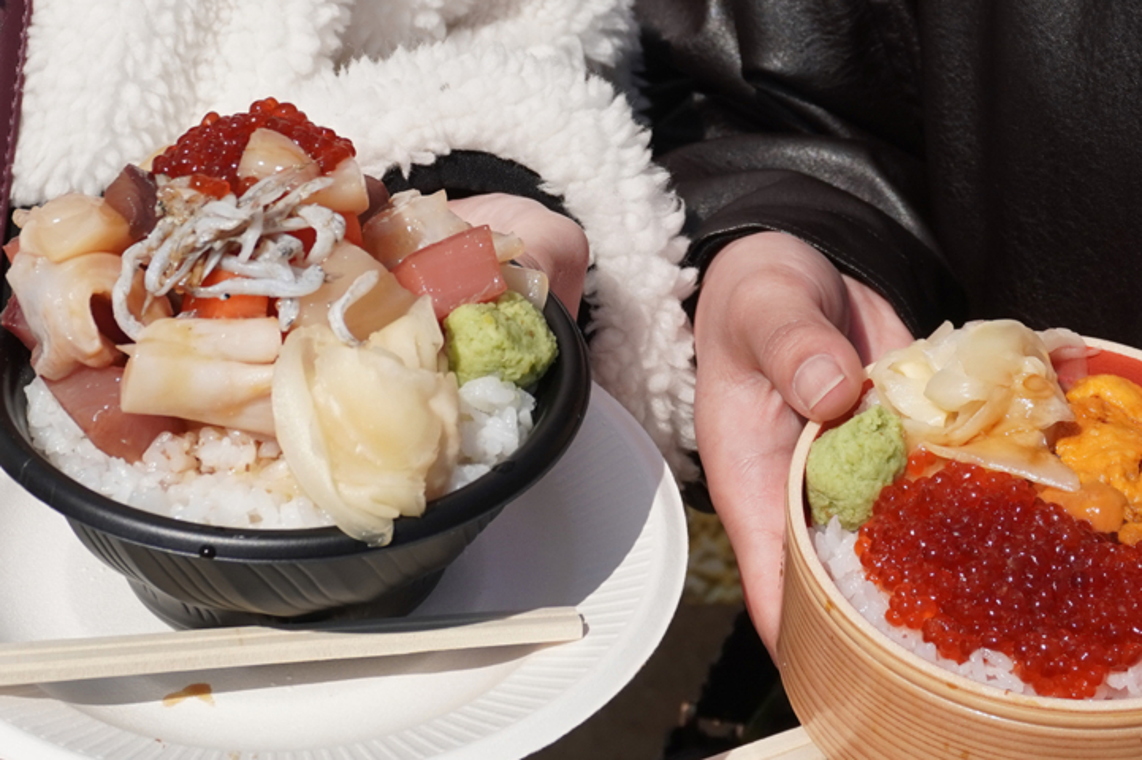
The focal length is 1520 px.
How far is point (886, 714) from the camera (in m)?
0.358
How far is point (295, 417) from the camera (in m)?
0.339
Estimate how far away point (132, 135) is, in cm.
45.6
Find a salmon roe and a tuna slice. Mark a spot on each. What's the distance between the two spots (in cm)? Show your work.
Salmon roe: pixel (1031, 583), depth ≈ 35.7 cm
Tuna slice: pixel (108, 412), depth ≈ 35.1 cm
Gap across the image ≈ 21.8 cm
Depth gap = 35.7 − 35.1 = 0.6 cm
Straight-line distance = √(gap across the image² + depth gap²) = √(21.8² + 0.6²) = 21.8 cm
